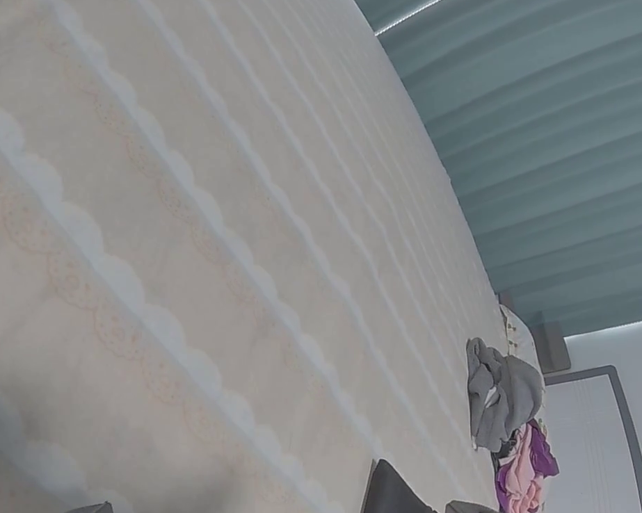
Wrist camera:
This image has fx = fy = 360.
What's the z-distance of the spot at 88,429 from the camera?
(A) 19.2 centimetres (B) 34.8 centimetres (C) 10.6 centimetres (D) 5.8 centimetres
(C) 10.6 centimetres
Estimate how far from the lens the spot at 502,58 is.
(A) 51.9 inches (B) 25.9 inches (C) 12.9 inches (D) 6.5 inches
(A) 51.9 inches
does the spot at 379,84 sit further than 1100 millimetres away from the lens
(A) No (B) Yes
(A) No
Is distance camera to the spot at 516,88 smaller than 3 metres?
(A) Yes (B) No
(A) Yes
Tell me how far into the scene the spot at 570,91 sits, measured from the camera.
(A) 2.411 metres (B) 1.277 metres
(B) 1.277 metres
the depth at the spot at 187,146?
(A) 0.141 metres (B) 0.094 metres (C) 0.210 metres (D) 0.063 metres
(C) 0.210 metres
